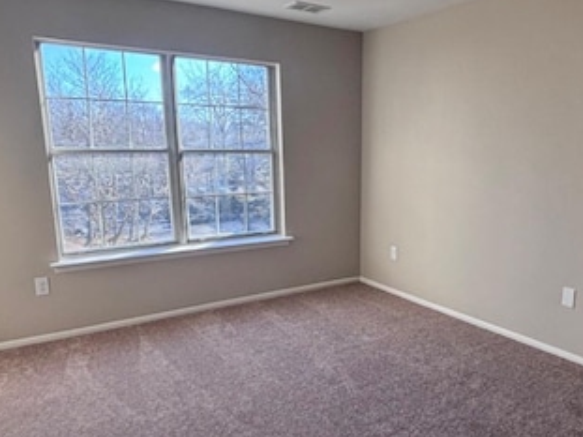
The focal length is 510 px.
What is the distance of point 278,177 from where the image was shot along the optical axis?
14.5 ft

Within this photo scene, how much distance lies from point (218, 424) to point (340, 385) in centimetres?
71

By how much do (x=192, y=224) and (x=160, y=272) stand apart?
17.8 inches

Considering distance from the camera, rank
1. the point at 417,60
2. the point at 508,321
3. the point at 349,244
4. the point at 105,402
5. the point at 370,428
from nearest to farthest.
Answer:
the point at 370,428
the point at 105,402
the point at 508,321
the point at 417,60
the point at 349,244

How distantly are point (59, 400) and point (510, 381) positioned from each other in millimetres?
2471

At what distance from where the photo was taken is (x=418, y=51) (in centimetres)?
397

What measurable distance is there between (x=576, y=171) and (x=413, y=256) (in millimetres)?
1628

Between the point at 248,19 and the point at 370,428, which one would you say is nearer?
the point at 370,428

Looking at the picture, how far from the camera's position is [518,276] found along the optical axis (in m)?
3.28

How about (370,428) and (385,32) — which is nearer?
(370,428)

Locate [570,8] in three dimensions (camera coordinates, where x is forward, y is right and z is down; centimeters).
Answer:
(283, 161, -119)

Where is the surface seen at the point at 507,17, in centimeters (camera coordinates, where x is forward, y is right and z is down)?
(322, 140, -128)

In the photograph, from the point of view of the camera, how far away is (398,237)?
439cm

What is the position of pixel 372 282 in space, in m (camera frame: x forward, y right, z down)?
(4.75, 0.79, 0.62)

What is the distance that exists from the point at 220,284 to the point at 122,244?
0.81m

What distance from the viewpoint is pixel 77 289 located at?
12.2ft

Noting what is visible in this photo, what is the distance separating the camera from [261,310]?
412cm

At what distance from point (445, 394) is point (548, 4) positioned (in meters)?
2.35

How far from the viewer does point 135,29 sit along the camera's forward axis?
3698mm

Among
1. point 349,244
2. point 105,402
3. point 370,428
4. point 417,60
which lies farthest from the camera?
point 349,244

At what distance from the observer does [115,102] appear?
376cm

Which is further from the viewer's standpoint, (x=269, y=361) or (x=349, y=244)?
(x=349, y=244)

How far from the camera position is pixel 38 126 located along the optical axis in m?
3.49
